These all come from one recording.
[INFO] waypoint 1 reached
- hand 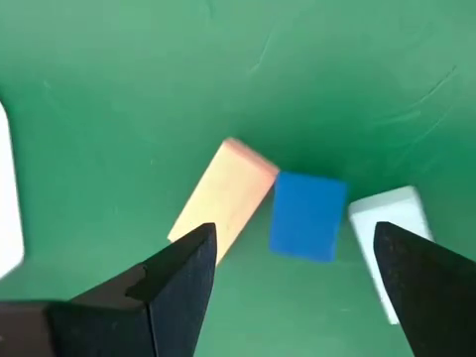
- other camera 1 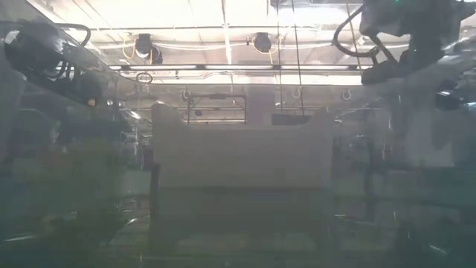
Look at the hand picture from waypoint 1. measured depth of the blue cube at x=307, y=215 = 0.136 m
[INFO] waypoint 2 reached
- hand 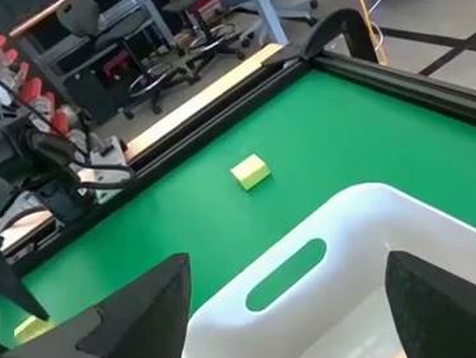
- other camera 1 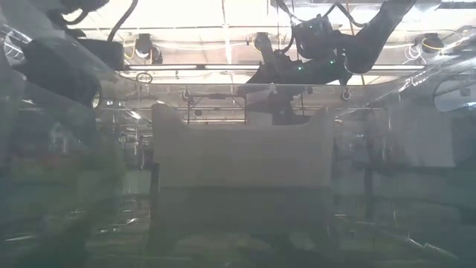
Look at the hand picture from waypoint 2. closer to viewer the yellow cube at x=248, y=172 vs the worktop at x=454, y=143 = the worktop
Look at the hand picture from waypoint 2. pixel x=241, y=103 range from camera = 0.545 m
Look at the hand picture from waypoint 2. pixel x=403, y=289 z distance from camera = 0.094 m
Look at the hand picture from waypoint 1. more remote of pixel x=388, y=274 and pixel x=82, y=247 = pixel x=82, y=247
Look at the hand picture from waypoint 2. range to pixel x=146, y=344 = 0.072 m
